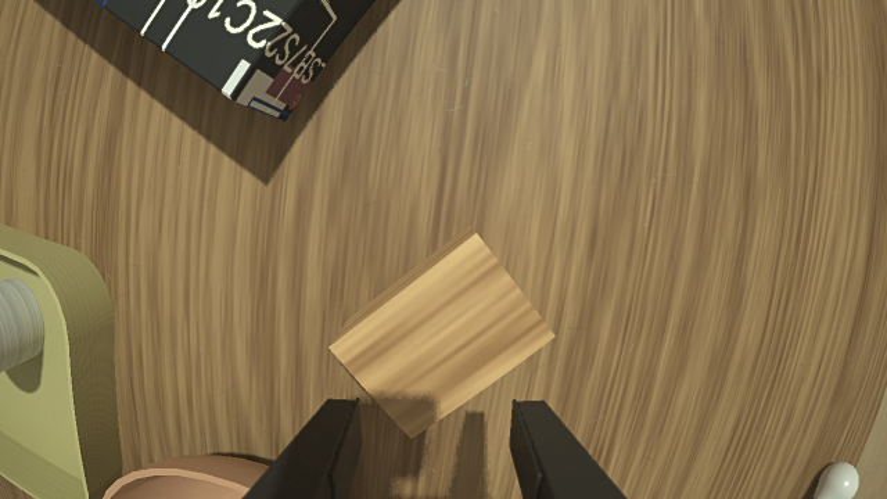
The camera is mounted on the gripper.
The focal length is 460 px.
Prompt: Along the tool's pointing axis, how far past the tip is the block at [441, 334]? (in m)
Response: 0.036 m

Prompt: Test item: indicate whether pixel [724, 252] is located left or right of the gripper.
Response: right

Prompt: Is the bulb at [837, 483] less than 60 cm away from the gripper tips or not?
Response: yes

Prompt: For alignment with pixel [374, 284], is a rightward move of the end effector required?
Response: no

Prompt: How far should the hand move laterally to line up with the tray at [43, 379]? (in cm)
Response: left by 21.4 cm

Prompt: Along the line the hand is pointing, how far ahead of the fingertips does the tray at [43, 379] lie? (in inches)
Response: 2.6 in

